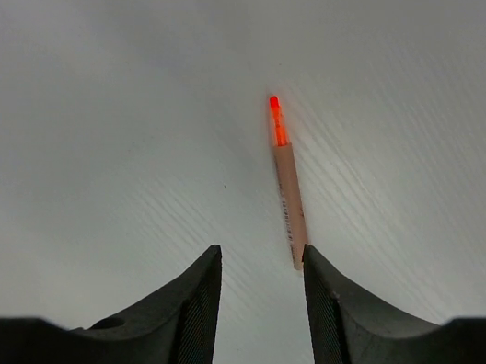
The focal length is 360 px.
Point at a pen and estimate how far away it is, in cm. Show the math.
Position in the image: (282, 145)
Edges: (273, 95), (302, 267)
Span in pixels = sqrt((302 - 273)**2 + (267 - 95)**2) = 174 px
Real span ~ 10.3 cm
Depth = focal length * real span / span in pixels = 360 * 10.3 / 174 = 21.3 cm
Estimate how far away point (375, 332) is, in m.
0.060
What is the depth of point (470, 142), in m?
0.205
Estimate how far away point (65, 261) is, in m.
0.218
